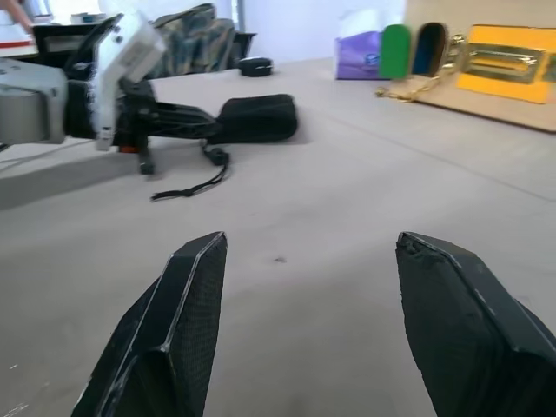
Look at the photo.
[request] Find the depth of point (52, 119).
[A] 50 cm
[B] 26 cm
[reply] [B]
[request] What's the range from the camera to point (430, 54)?
[A] 118 cm
[B] 44 cm
[C] 26 cm
[D] 72 cm
[reply] [B]
[request] Tell me how far into the scene point (376, 34) sits, measured from the camera.
[A] 56 cm
[B] 30 cm
[reply] [A]
[request] camera to point (16, 96) distance pls
[A] 5 cm
[B] 11 cm
[C] 2 cm
[D] 24 cm
[reply] [D]
[request] Which is nearer to the camera, would you say: point (405, 52) or point (539, 35)?
[A] point (405, 52)
[B] point (539, 35)
[reply] [B]
